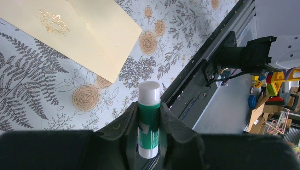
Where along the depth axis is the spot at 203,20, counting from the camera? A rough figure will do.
39 cm
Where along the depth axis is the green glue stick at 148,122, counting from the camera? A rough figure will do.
13 cm
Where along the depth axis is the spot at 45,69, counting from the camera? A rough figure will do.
19 cm
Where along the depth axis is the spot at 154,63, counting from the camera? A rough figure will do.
30 cm
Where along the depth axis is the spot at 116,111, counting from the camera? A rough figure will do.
26 cm
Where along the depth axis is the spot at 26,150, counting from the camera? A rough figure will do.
3 cm
